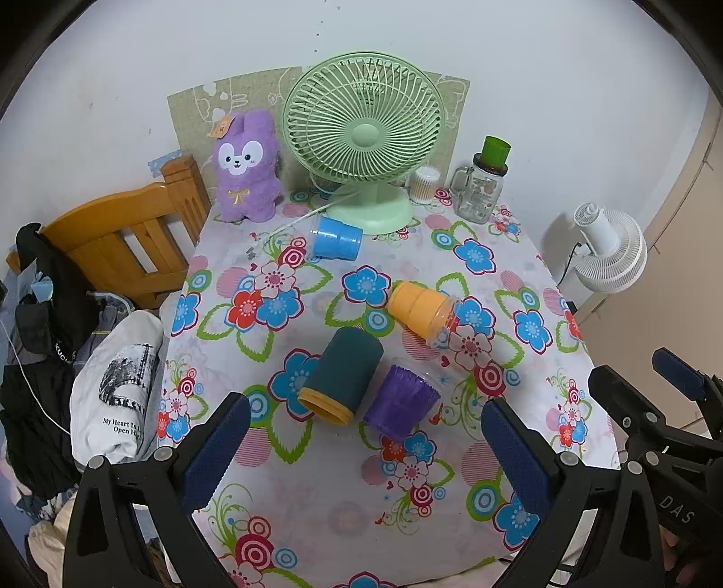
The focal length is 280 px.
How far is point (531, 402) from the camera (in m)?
0.341
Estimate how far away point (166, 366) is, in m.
0.340
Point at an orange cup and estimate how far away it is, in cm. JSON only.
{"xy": [420, 312], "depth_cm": 34.8}
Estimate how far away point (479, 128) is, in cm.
48.2
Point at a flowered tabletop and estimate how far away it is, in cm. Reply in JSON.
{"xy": [316, 498], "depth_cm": 27.1}
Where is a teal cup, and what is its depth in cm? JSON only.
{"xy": [344, 376], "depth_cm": 30.3}
